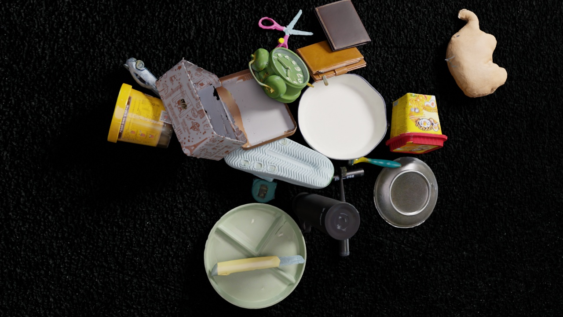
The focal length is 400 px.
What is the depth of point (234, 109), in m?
0.771
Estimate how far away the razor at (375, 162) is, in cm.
97.6
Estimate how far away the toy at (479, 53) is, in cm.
101.0
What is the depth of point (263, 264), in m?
0.867
